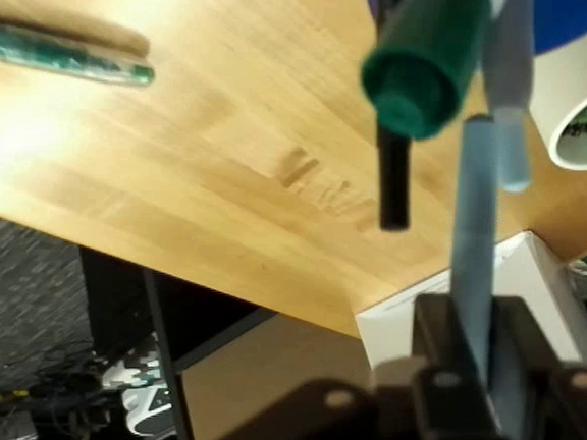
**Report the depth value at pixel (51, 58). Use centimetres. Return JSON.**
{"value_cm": 27.3}

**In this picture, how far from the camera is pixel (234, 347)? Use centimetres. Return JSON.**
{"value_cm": 128.1}

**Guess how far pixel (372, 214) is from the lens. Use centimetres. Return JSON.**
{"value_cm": 46.4}

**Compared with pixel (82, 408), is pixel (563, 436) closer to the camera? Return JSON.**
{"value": true}

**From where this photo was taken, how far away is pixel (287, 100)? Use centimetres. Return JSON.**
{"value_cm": 34.4}

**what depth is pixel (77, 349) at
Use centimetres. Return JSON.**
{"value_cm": 314.6}

